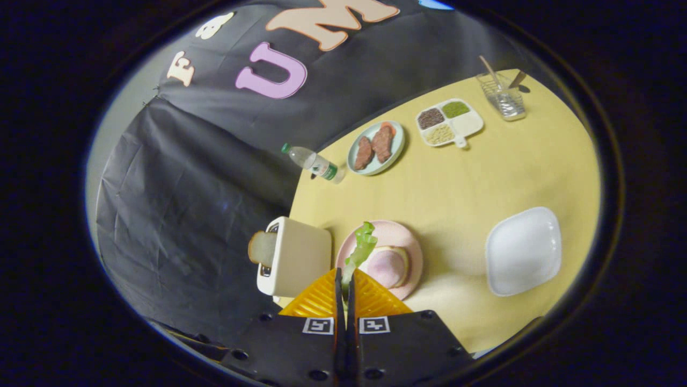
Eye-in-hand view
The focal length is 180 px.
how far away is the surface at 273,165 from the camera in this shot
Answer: roughly 98.5 cm
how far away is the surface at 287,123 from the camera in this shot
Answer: roughly 75.0 cm
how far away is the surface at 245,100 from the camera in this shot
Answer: roughly 59.0 cm
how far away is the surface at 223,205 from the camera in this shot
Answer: roughly 80.0 cm
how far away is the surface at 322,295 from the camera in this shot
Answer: roughly 9.9 cm
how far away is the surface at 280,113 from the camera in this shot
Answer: roughly 68.8 cm
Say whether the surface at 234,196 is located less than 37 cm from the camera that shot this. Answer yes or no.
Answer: no
